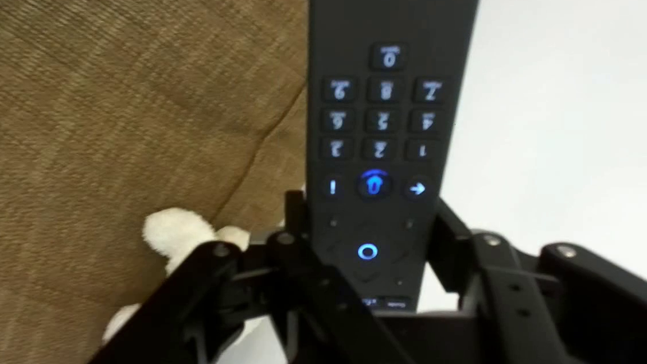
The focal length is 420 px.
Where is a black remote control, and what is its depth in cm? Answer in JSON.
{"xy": [394, 15], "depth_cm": 11.7}
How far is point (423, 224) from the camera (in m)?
0.15
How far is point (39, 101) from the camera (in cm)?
30.9
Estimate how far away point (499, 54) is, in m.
0.42
